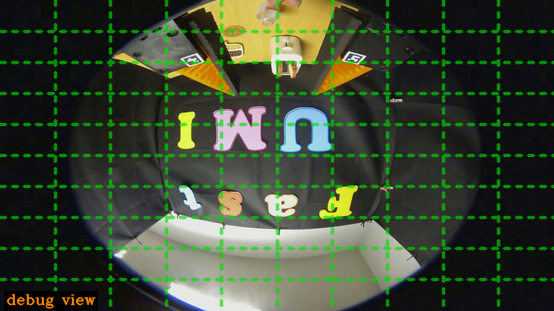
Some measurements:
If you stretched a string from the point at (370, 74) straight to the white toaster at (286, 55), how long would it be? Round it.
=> 70 cm
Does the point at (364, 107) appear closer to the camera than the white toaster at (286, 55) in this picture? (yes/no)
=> no
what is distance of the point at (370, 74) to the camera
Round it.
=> 65 cm
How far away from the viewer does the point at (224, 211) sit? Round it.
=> 104 cm
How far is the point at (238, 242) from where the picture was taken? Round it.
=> 119 cm
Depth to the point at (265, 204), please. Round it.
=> 97 cm
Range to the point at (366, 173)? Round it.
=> 82 cm
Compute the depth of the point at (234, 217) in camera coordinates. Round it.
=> 105 cm
